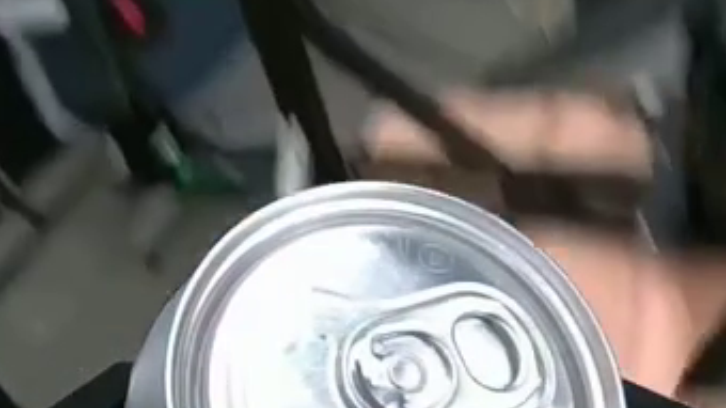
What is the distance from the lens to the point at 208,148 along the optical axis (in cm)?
85.7

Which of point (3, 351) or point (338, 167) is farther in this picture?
point (3, 351)

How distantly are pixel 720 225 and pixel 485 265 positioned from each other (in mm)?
589

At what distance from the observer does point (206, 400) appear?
7.5 centimetres

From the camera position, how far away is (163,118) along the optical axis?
0.815 metres

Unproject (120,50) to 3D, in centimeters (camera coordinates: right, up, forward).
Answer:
(-25.3, 15.9, 71.8)

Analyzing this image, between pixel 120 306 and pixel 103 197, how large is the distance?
54.0cm

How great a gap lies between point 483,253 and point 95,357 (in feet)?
6.246

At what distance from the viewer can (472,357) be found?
84 millimetres

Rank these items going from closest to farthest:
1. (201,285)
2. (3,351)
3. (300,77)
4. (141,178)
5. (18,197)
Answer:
(201,285), (300,77), (141,178), (3,351), (18,197)

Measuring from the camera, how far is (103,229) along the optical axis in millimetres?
2192

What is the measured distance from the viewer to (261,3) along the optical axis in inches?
22.93

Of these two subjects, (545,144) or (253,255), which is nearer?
(253,255)

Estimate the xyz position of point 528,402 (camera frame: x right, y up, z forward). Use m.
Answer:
(0.020, -0.024, 0.082)

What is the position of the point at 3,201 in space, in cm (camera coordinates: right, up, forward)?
(-126.9, 1.0, 234.7)

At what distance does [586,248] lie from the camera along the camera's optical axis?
63.0cm

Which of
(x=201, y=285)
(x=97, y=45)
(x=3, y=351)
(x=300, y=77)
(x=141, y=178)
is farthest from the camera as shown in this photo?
(x=3, y=351)

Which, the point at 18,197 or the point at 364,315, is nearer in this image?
the point at 364,315

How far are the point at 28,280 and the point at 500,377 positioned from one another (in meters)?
2.297

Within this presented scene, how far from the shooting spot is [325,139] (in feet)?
2.246

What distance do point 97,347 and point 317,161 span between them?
1.388 metres

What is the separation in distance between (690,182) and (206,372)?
2.051ft

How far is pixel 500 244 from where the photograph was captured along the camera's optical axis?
94 mm
